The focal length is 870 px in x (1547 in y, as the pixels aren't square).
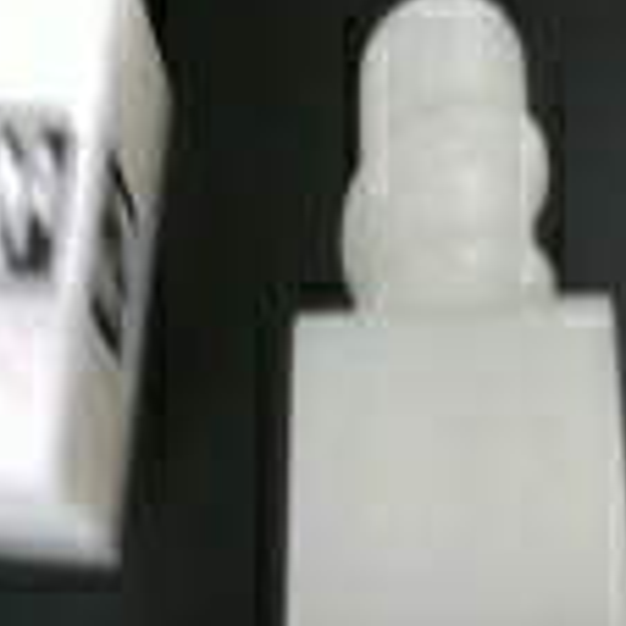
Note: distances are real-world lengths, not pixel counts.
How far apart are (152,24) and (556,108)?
3.59 inches

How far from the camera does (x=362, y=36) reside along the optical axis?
19.7cm

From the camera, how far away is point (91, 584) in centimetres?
17.7

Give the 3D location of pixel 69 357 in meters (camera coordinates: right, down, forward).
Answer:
(-0.042, 0.004, 0.156)

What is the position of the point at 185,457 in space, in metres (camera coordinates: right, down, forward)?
(-0.026, 0.016, 0.180)

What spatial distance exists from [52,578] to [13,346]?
0.110 feet

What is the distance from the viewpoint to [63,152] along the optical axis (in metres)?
0.165

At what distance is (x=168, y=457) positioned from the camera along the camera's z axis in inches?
7.11

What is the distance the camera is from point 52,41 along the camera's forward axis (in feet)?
0.557

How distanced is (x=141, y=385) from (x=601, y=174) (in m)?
0.100

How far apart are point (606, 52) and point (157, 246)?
10.1 centimetres

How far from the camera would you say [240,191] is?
19.2cm

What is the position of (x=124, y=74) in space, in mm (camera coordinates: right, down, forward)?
(-36, -26, 175)

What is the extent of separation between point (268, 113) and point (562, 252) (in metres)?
0.066

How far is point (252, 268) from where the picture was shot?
0.616 ft

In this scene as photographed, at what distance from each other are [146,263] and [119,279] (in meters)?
0.015

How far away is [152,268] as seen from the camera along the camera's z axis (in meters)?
0.190

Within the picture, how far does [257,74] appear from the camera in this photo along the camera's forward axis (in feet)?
0.650
